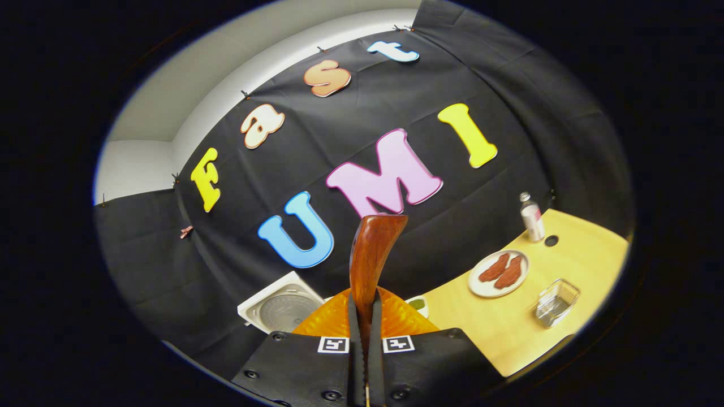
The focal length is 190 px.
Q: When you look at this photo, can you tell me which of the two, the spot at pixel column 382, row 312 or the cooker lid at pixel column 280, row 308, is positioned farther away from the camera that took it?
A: The cooker lid at pixel column 280, row 308.
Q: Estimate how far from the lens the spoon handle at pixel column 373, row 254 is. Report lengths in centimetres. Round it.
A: Around 11 cm.
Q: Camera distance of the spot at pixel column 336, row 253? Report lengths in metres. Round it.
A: Around 0.72 m.
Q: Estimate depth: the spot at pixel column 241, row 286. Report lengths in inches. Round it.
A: Around 27 in.
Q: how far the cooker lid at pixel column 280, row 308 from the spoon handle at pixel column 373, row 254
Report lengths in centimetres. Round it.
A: Around 45 cm.
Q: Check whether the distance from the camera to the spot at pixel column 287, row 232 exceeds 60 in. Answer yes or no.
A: No.
